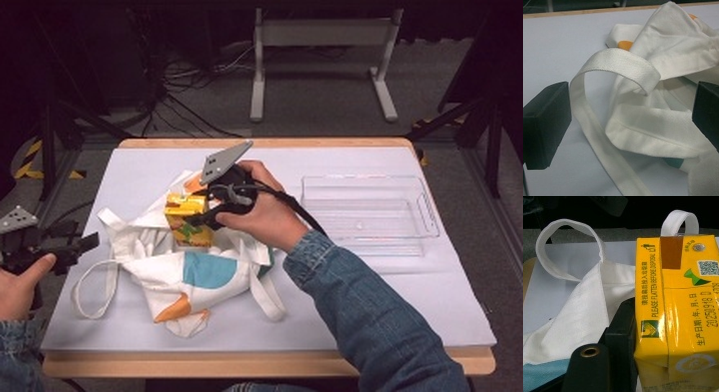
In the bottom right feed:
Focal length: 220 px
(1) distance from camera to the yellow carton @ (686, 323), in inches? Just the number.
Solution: 2.7
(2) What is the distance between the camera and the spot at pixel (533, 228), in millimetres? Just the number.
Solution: 1554
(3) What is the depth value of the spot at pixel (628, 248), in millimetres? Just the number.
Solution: 384
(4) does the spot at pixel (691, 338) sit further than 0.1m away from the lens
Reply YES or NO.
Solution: NO.
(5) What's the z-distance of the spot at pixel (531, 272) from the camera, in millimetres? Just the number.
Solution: 393
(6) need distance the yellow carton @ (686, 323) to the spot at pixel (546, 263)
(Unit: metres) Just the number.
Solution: 0.271
